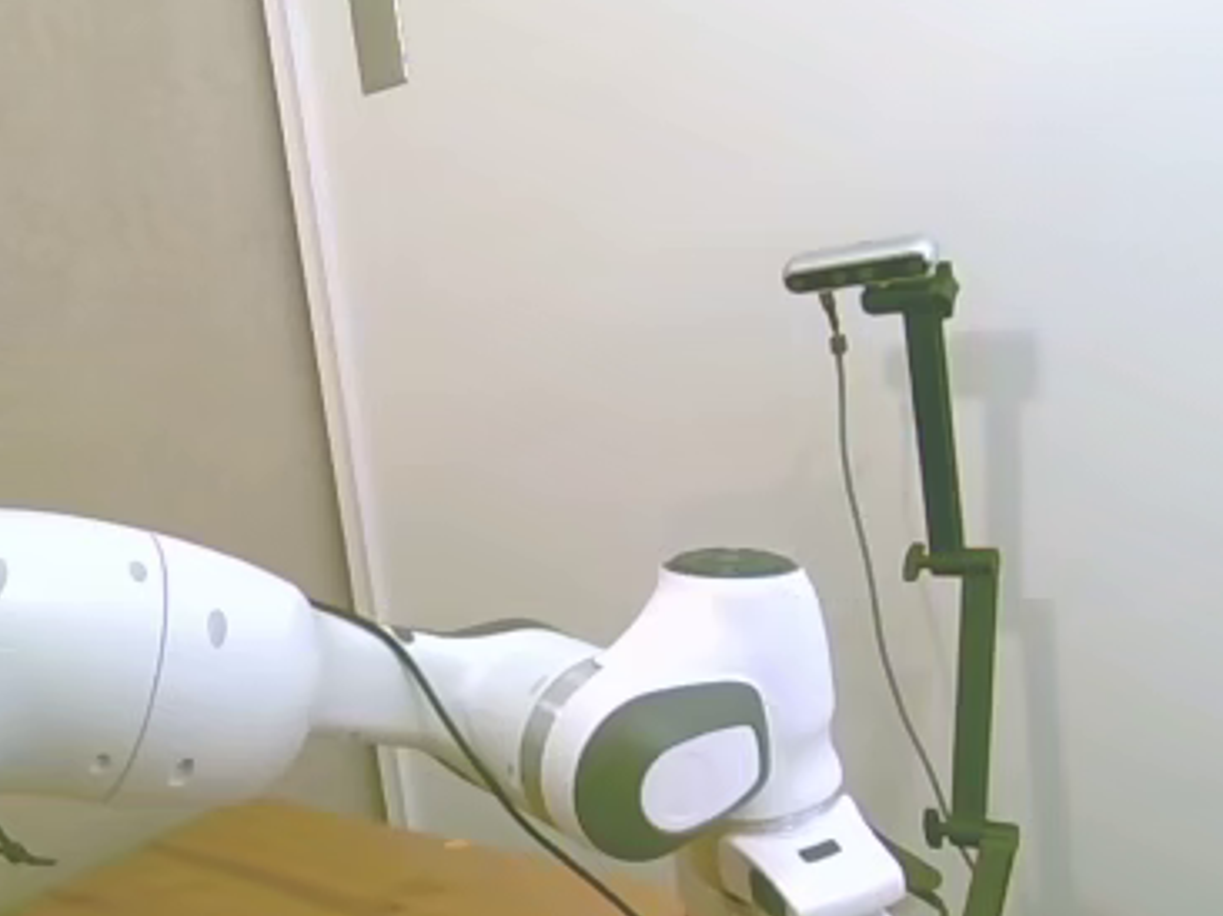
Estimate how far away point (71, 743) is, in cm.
46.6
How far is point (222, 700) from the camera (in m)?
0.483
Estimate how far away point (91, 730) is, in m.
0.465
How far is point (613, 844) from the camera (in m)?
0.614
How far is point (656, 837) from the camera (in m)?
0.610
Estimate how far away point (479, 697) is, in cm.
68.3
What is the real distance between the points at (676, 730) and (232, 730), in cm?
21.6
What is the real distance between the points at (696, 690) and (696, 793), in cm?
4.8
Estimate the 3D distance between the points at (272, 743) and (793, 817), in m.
0.299
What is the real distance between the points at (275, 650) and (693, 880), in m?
0.401
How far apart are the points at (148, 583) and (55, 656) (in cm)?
4.5
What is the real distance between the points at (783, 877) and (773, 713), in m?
0.082
